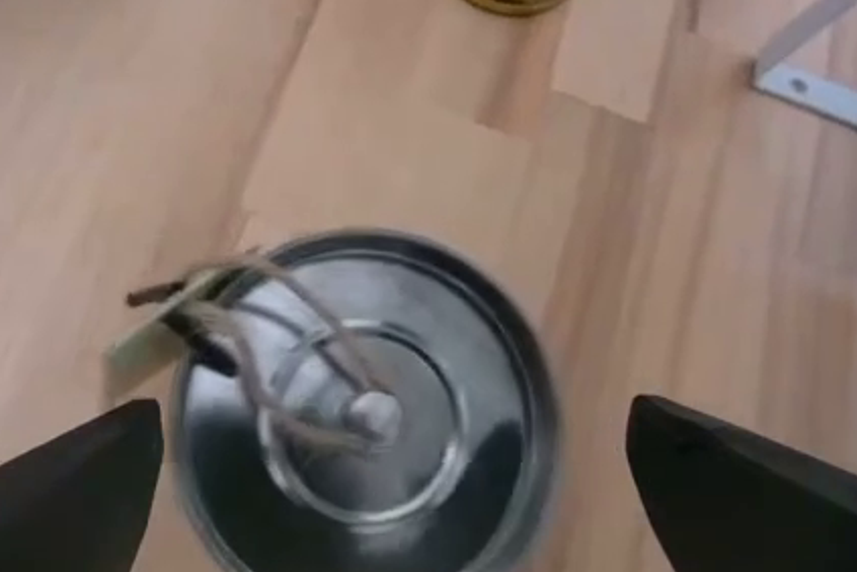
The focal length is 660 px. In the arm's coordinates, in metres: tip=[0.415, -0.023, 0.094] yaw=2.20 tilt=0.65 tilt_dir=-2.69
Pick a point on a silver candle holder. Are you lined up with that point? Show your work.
Silver candle holder: pixel (353, 420)
Where the gripper would land if it went straight down: (379, 436)
Error right in the picture ≈ -0.005 m
Error up in the picture ≈ 0.002 m
Picture right, in the arm's axes = (cos(yaw), sin(yaw)) = (cos(2.20), sin(2.20)) = (-0.589, 0.808)
Picture up, in the arm's axes = (-sin(yaw), cos(yaw)) = (-0.808, -0.589)
Move = error right × picture right + error up × picture up = -0.005 × (-0.589, 0.808) + 0.002 × (-0.808, -0.589) = (0.001, -0.005) m
New position = tip + move = (0.415, -0.023) + (0.001, -0.005) = (0.416, -0.028) m
Distance to move = √(0.001² + (-0.005)²) = 0.005 m
Lined up (within 0.02 m)? 0.005 < 0.02, so yes
